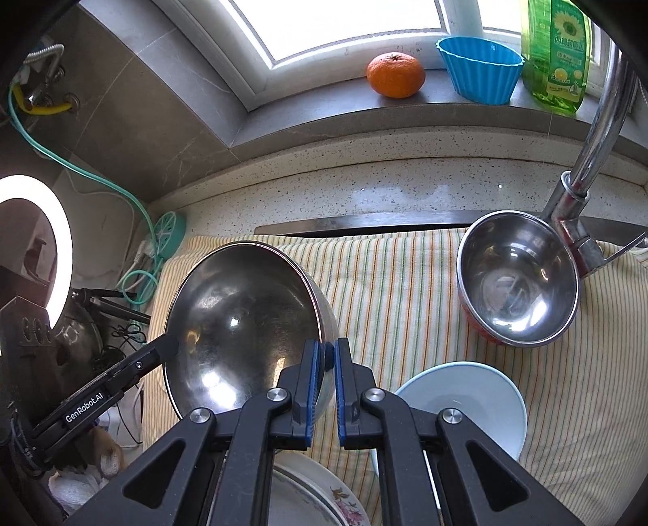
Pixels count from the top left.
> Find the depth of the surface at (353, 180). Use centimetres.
33.6
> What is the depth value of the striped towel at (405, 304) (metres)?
0.223
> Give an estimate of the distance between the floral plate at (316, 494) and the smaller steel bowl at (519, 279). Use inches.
9.8
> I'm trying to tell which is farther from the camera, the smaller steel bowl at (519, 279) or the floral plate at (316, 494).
smaller steel bowl
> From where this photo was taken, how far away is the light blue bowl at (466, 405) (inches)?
5.7
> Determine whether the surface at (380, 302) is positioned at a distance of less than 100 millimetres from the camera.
no
